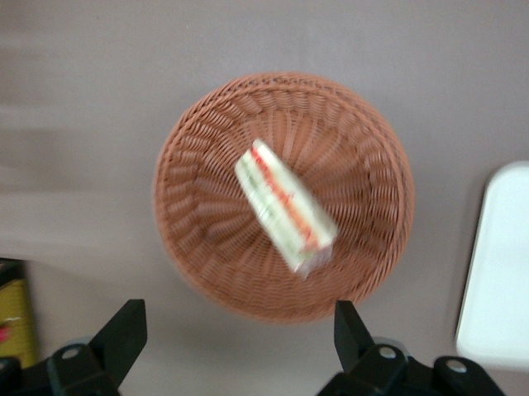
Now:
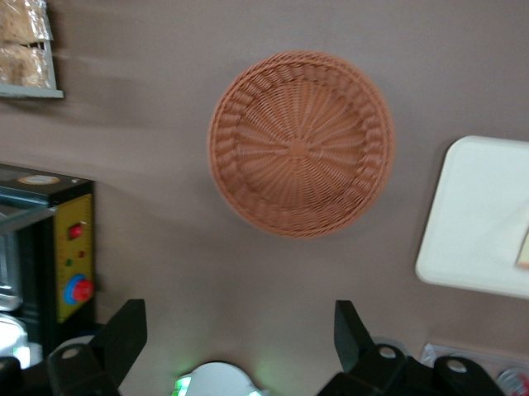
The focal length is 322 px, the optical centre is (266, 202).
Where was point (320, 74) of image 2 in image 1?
[298, 102]
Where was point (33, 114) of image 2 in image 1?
out of view
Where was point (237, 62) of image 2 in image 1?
[186, 94]
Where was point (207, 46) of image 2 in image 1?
[143, 78]
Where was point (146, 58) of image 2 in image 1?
[67, 102]
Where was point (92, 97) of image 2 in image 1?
[7, 157]
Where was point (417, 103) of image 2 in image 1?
[437, 125]
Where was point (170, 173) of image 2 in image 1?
[119, 245]
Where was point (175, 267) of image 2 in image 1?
[142, 359]
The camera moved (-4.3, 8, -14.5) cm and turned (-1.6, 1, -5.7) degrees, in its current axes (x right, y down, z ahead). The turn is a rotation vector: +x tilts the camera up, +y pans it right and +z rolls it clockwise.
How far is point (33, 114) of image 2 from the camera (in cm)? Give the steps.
In image 1: out of view, so can't triangulate
Depth by eye: about 59.8 cm
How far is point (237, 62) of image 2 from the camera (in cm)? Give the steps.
In image 1: (186, 94)
Lens distortion: small
Without the rotation = (186, 94) rotated by (1.6, -1, 5.7) degrees = (191, 76)
Disparity in x = 191 - 237 = -46 px
Pixels from centre = 191 - 266 = -75 px
Depth = (focal length * move right - pixels from centre * move ahead) / disparity = (322 * (-4.3) - (-75) * (-14.5)) / (-46) = (-1384.6 - 1087.5) / (-46) = -2472.1 / (-46) = 53.7 cm
